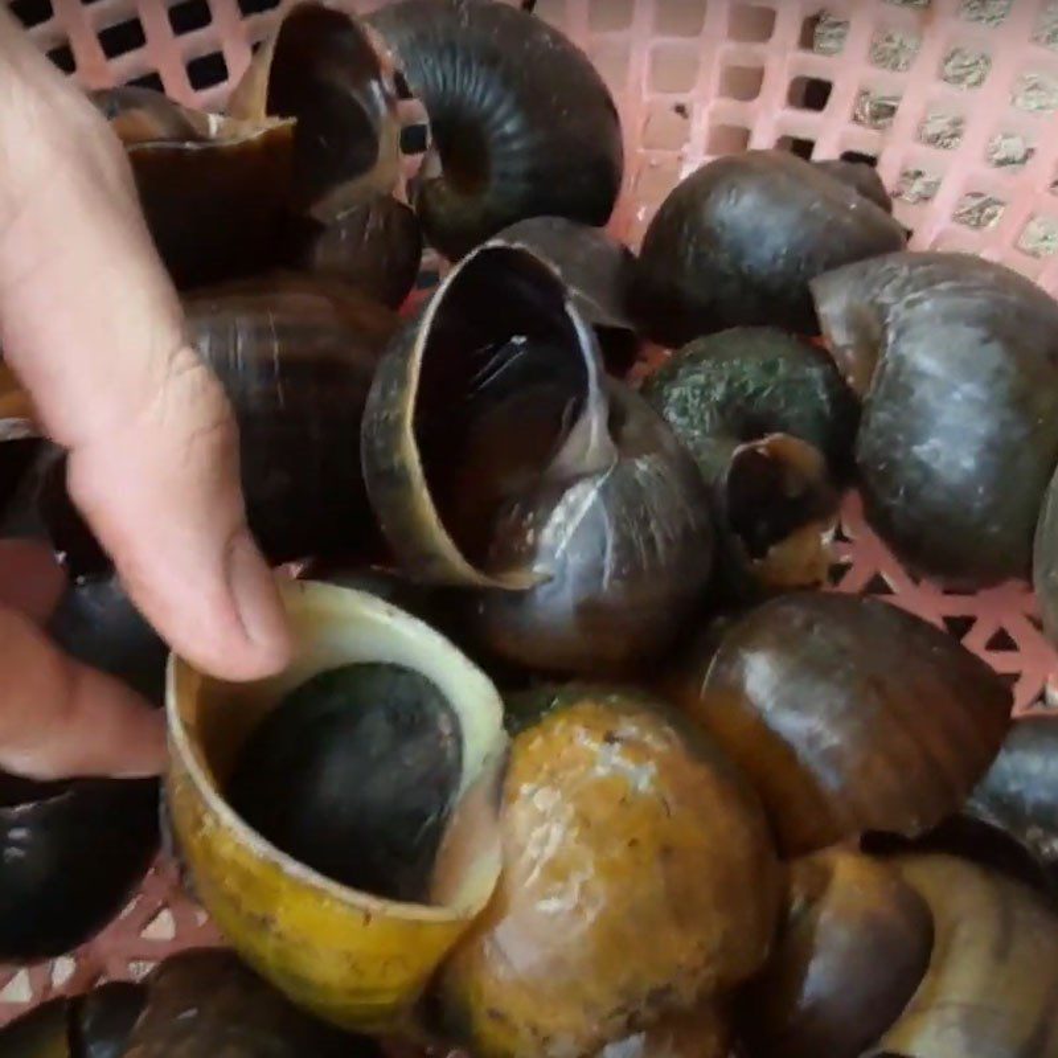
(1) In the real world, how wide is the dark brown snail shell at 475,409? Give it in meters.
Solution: Approximately 0.042 meters.
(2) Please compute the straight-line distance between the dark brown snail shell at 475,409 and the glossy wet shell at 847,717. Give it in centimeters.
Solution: 6.4 centimeters or so.
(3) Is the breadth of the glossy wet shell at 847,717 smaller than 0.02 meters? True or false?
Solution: False.
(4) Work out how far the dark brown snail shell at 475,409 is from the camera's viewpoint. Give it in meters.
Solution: 0.317 meters.
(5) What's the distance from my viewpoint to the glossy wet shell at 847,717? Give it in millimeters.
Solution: It's about 287 millimeters away.
